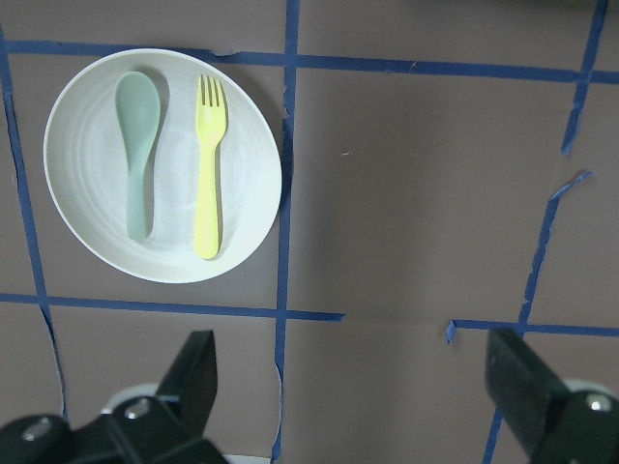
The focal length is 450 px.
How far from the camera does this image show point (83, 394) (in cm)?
49.2

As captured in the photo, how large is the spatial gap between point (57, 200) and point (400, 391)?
38.0 cm

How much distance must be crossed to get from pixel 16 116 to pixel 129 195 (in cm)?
11.6

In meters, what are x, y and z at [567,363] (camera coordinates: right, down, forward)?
(0.257, 0.137, 0.464)

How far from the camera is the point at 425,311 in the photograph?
44.5cm

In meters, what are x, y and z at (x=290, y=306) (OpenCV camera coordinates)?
(-0.026, 0.076, 0.448)

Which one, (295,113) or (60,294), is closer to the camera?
(295,113)

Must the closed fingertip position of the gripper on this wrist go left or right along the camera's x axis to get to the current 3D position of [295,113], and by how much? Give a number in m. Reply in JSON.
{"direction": "left", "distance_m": 0.030}

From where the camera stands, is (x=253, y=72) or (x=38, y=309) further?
(x=38, y=309)

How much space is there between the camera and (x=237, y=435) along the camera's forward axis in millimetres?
507

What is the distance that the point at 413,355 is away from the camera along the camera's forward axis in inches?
18.25

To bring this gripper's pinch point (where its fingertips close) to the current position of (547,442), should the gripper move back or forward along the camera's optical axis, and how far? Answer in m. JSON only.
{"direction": "back", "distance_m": 0.077}

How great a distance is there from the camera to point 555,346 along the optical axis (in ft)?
1.50

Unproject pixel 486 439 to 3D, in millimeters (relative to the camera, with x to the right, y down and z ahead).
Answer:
(188, 232, 501)

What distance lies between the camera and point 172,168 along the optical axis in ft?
1.32

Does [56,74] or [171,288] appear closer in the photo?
[56,74]

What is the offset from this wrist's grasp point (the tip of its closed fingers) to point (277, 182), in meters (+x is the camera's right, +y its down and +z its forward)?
(-0.046, -0.080, 0.228)

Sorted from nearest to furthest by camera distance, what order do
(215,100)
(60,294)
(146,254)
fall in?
(215,100), (146,254), (60,294)

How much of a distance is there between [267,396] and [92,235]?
0.798 ft

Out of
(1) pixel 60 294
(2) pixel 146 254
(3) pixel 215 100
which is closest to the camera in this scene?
(3) pixel 215 100

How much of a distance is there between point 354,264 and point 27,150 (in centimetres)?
31.3

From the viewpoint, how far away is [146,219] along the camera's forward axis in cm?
41.9

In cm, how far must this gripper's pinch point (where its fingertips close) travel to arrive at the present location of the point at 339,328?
30.1

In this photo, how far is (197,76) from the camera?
37.2 centimetres

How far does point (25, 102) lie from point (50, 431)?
1.262 feet

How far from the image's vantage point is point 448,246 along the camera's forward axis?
0.42m

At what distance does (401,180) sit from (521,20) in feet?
0.51
